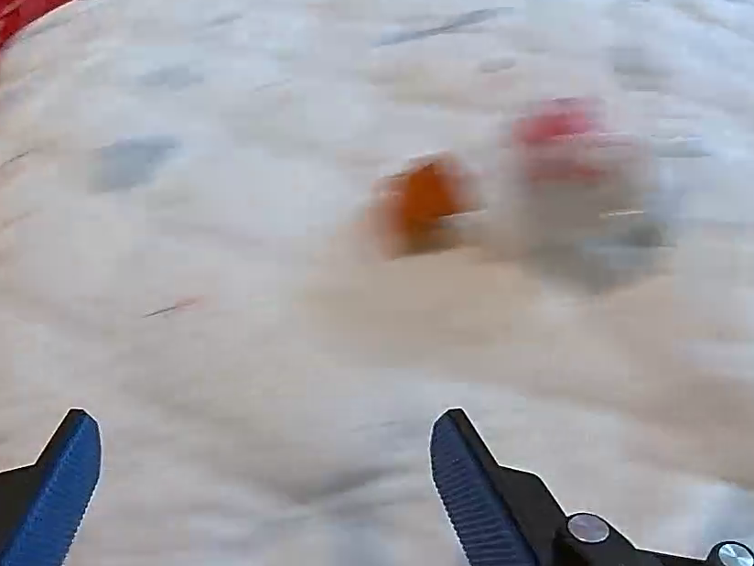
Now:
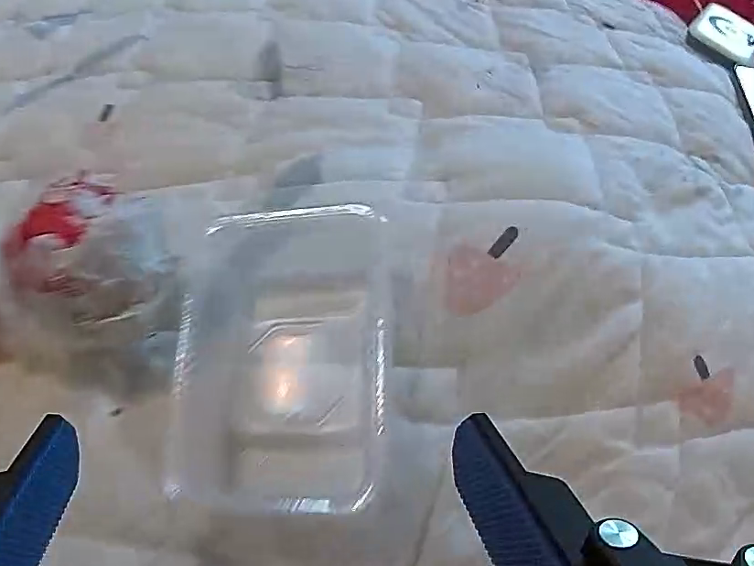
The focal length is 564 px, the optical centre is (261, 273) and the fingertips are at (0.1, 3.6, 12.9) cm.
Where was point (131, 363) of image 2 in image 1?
[589, 263]
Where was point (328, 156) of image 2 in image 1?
[703, 142]
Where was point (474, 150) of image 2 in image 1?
out of view
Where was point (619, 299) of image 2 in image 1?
out of view
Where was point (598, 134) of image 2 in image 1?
out of view
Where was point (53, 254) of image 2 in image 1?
[593, 149]
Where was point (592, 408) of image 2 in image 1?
out of view
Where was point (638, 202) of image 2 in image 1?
out of view
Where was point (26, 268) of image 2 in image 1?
[563, 158]
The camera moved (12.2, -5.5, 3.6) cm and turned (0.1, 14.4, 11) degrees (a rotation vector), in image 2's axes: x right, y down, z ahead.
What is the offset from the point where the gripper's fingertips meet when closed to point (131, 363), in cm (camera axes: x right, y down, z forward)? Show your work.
Match in image 1: (589, 263)
Lens distortion: too large to triangulate
Depth ≈ 19.4 cm
Right of the camera ≈ -4.6 cm
Down from the camera ≈ 3.2 cm
From the fingertips = (right, down, depth) − fingertips = (-4.6, 3.2, 19.4) − (0.1, 3.6, 12.9) = (-4.7, -0.4, 6.5) cm
Between the fingers? no
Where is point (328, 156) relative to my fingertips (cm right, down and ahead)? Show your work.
Match in image 1: (703, 142)
Lens distortion: too large to triangulate
Depth ≈ 23.3 cm
Right of the camera = (x − centre x) × depth ÷ focal length = (328 − 261) × 23.3 ÷ 564 = 2.8 cm
Down from the camera = (y − centre y) × depth ÷ focal length = (156 − 273) × 23.3 ÷ 564 = -4.8 cm
From the fingertips = (right, down, depth) − fingertips = (2.8, -4.8, 23.3) − (0.1, 3.6, 12.9) = (2.7, -8.4, 10.4) cm
Between the fingers? no
